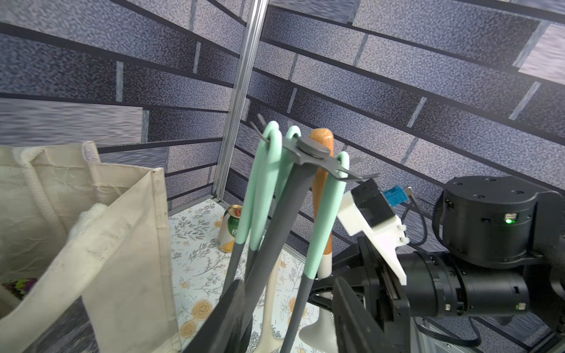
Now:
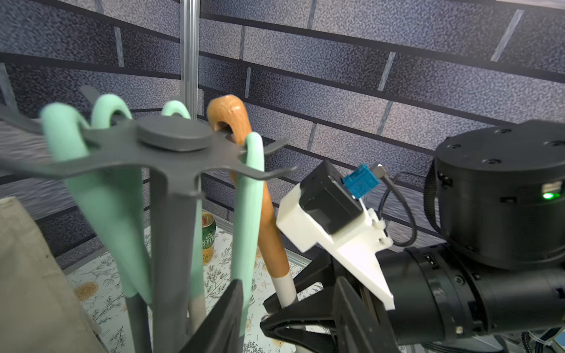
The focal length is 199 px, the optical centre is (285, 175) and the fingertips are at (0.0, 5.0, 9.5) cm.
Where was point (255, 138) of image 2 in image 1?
[345, 155]
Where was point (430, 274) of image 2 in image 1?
[432, 268]
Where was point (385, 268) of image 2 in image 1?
[400, 261]
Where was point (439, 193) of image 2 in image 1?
[444, 213]
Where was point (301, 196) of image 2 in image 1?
[354, 198]
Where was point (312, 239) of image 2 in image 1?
[358, 227]
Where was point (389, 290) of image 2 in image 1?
[403, 272]
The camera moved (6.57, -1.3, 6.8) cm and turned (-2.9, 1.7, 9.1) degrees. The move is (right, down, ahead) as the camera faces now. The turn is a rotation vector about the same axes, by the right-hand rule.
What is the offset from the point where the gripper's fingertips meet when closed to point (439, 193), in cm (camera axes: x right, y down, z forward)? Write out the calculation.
Match in image 1: (444, 213)
Lens distortion: small, but non-square pixels can throw off triangulation
Depth ≈ 12.8 cm
Right of the camera = (x − centre x) × depth / focal length = (439 − 285) × 12.8 / 199 = 9.9 cm
Down from the camera = (y − centre y) × depth / focal length = (193 − 175) × 12.8 / 199 = 1.2 cm
Offset = (right, down, depth) − fingertips = (9.9, 1.2, 12.8) − (0.0, 5.0, 9.5) = (9.9, -3.8, 3.3) cm
Between the fingers? no
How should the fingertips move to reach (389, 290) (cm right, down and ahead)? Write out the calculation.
Match in image 1: (403, 272)
Lens distortion: small
With the camera's turn undone = (403, 272) rotated by (2.9, -1.7, -9.1) degrees = (405, 240)
Disparity in y = 240 − 290 = -50 px
Pixels from centre = 240 − 175 = 65 px
Depth = (focal length × move down − pixels from centre × move ahead) / disparity = (199 × (-1.3) − 65 × 6.8) / (-50) = (-258.7 − 442) / (-50) = -700.7 / (-50) = 14.0 cm
Right of the camera ≈ 7.3 cm
Down from the camera ≈ 7.6 cm
Offset = (right, down, depth) − fingertips = (7.3, 7.6, 14.0) − (0.0, 5.0, 9.5) = (7.3, 2.6, 4.5) cm
Between the fingers? no
